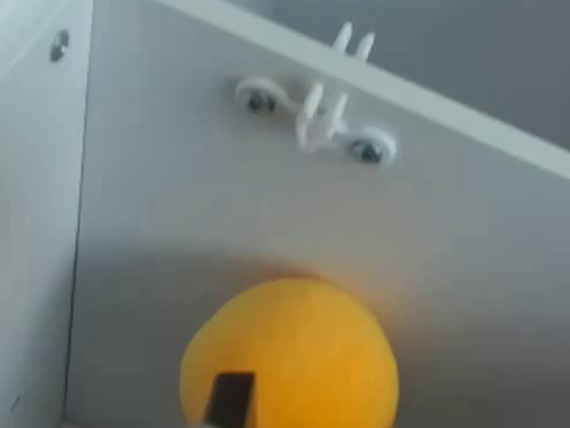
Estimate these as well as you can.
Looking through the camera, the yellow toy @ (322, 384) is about 23 centimeters away.
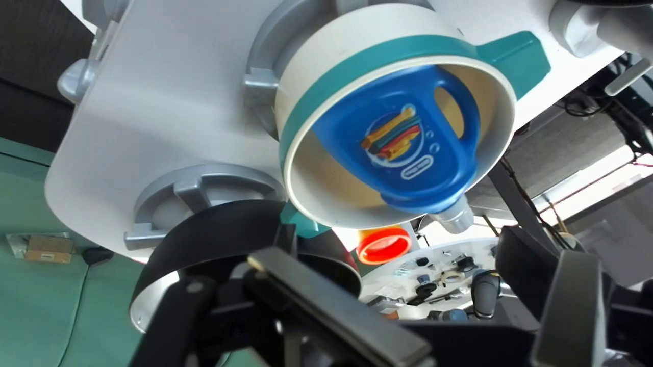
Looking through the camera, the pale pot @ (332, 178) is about 23 centimeters away.
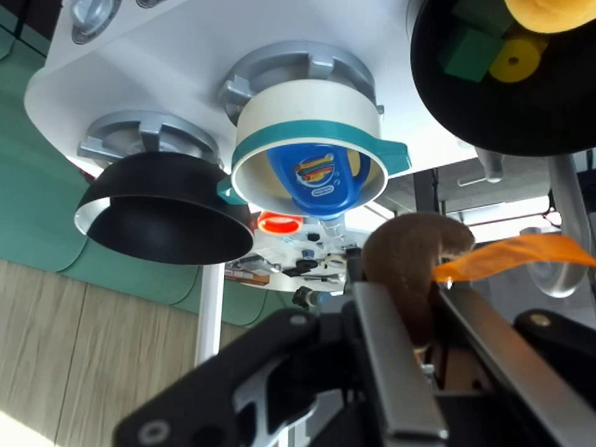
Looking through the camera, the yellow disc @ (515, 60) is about 33 centimeters away.
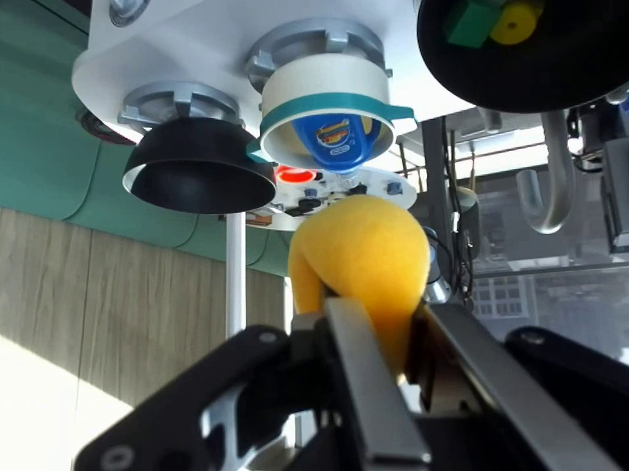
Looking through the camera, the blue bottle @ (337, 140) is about 43 centimeters away.
